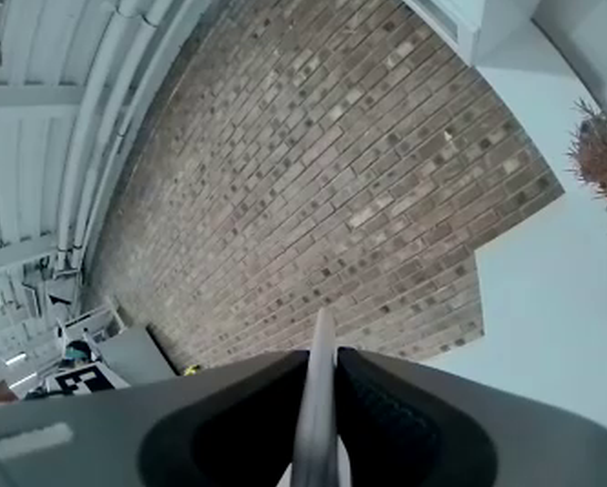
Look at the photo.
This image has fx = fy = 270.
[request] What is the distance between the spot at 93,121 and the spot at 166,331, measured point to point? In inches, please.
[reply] approx. 71.8 in
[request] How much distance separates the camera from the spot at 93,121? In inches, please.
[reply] approx. 59.5 in
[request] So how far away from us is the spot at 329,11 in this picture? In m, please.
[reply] approx. 0.940 m
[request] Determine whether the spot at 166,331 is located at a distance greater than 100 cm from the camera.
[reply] yes
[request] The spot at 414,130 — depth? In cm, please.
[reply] approx. 94.0 cm
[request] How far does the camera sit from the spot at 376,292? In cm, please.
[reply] approx. 123.2 cm
